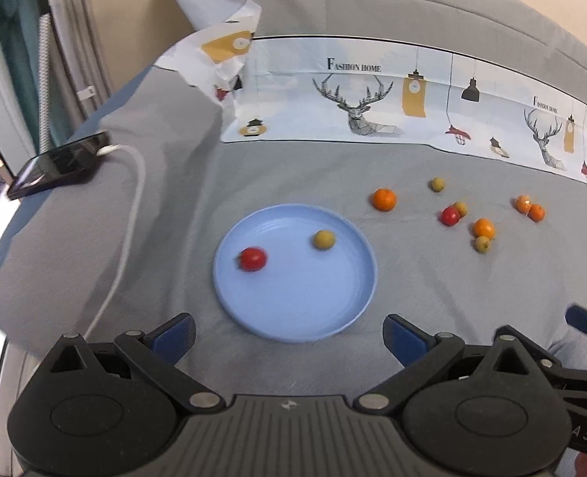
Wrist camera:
Prompt: What's the spatial distance between pixel (433, 220) and the plate @ (300, 320), in cm?
Response: 27.7

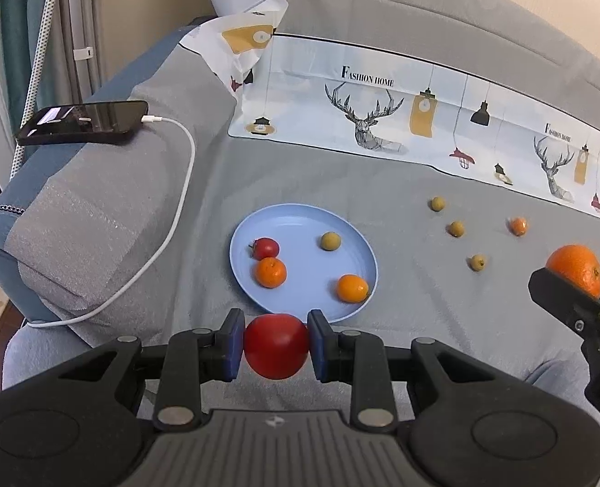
Prompt: What's the spatial distance between the red tomato @ (276, 346) and the grey sheet @ (332, 186), in cm?
Response: 49.2

